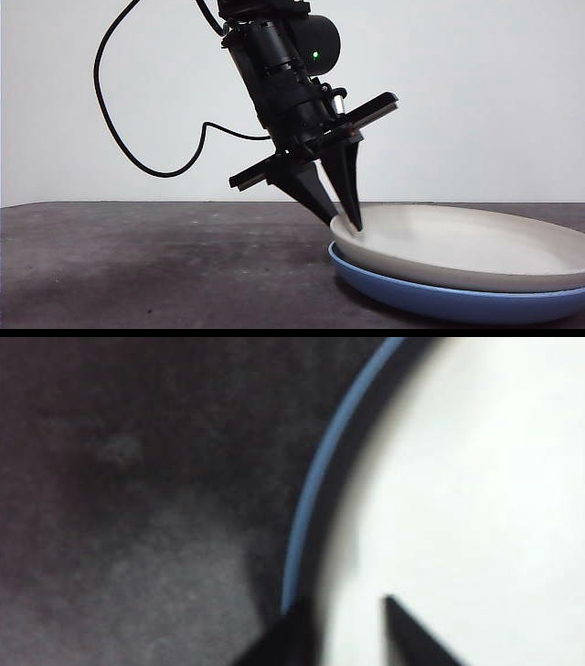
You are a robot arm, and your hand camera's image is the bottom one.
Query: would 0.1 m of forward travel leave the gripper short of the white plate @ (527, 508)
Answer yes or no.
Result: no
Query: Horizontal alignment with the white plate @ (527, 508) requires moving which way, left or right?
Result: Pretty sure it's right.
